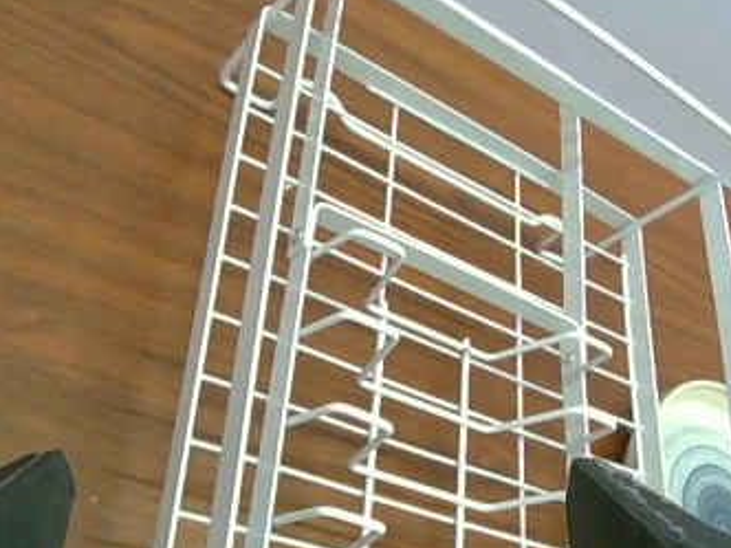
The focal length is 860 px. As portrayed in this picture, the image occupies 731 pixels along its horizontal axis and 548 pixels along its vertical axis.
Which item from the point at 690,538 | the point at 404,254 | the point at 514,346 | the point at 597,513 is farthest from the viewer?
the point at 514,346

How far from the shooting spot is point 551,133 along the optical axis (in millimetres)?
611

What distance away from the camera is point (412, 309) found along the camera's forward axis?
0.459 m

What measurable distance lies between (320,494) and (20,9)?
26.0 centimetres

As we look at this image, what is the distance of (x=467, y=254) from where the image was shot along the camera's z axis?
0.505 m

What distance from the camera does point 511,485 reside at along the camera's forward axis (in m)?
0.447

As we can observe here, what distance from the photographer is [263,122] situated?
1.488 ft

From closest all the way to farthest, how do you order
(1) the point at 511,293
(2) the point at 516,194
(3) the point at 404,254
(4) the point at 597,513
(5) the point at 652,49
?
(4) the point at 597,513, (3) the point at 404,254, (1) the point at 511,293, (2) the point at 516,194, (5) the point at 652,49

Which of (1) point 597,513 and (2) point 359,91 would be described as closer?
(1) point 597,513

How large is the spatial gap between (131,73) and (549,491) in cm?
30.6

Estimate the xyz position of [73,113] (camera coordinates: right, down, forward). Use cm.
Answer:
(-13.2, -7.2, 39.1)

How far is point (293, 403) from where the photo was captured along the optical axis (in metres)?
0.392

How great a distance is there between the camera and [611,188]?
627 millimetres

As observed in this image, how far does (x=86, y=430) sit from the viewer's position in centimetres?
33.2

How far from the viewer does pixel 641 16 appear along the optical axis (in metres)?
0.607

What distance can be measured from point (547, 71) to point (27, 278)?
258 millimetres

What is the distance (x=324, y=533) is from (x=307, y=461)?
3.3 centimetres

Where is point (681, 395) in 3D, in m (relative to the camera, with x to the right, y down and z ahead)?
(0.200, 0.077, 0.540)

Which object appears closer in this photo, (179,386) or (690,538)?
(690,538)

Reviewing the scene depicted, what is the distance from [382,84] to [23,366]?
0.742 ft

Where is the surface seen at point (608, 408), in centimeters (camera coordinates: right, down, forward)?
(14.9, 8.2, 52.0)

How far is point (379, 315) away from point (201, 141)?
12.4cm

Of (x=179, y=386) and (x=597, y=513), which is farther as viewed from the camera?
(x=179, y=386)
